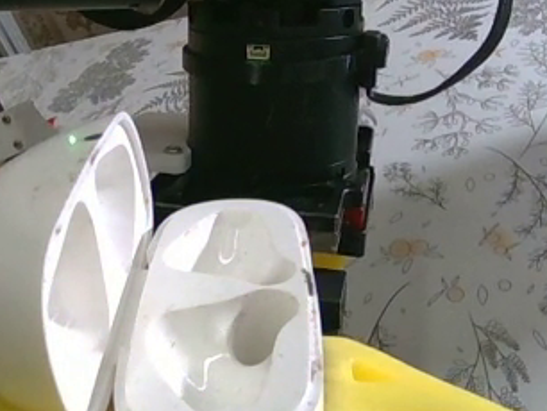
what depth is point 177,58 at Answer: 64.0 cm
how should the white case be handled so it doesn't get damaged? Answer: hold it by the body, and don't force the hinged lid
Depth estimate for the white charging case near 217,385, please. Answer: 7.1 cm
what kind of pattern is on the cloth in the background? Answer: leafy sprigs and flowers
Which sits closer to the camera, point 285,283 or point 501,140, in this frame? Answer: Point 285,283
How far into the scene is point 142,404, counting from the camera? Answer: 6.5 cm
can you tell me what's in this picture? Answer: an open, empty white earbud case is held up close in front of a black cylindrical piece of equipment, with some yellow parts near the bottom and a pale botanical-print cloth behind.
